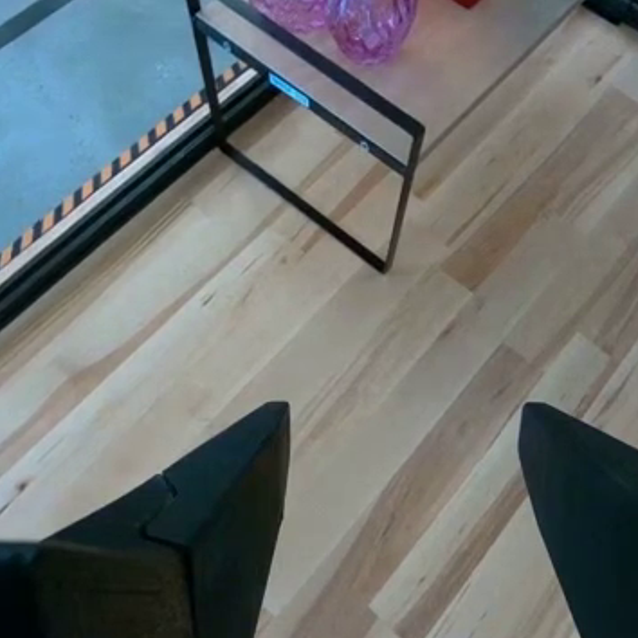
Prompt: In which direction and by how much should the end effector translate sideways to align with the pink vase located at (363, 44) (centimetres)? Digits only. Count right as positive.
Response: -1

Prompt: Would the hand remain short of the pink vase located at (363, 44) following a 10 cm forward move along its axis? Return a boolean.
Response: True

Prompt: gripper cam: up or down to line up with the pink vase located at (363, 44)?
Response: up

